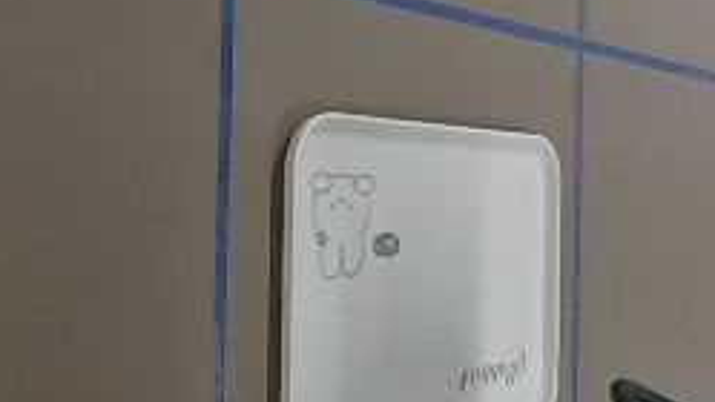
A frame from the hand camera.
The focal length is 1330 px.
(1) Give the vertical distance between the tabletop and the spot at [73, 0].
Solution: 0 mm
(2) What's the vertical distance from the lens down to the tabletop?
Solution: 528 mm
